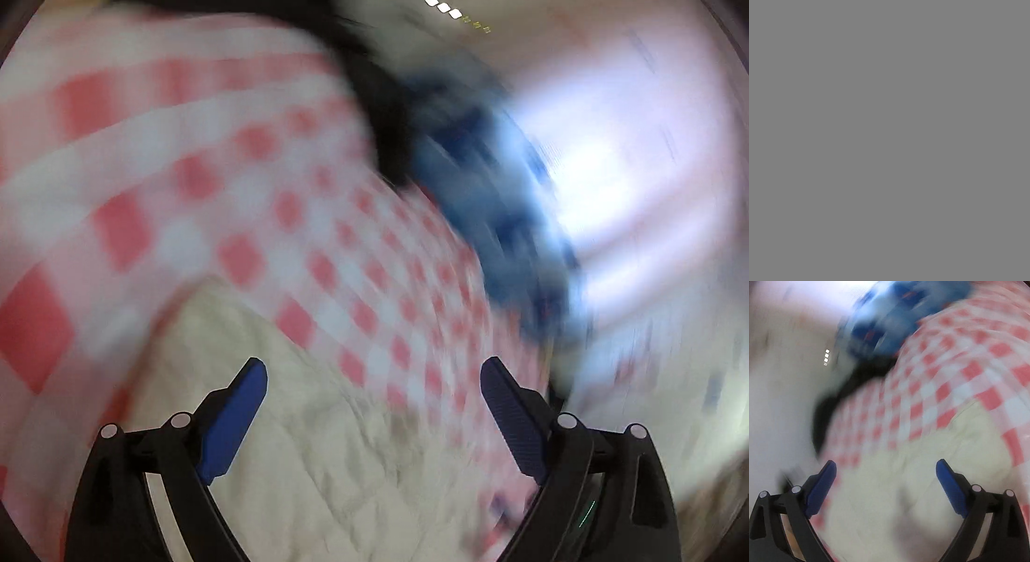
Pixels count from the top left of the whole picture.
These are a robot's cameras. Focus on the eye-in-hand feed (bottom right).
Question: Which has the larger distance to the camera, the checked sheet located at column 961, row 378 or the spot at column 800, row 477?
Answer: The spot at column 800, row 477 is further.

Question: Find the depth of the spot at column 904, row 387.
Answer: Estimated at 57.3 cm.

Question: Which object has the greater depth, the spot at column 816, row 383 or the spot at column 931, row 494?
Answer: It's the spot at column 816, row 383.

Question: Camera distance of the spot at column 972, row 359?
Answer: Estimated at 29.8 cm.

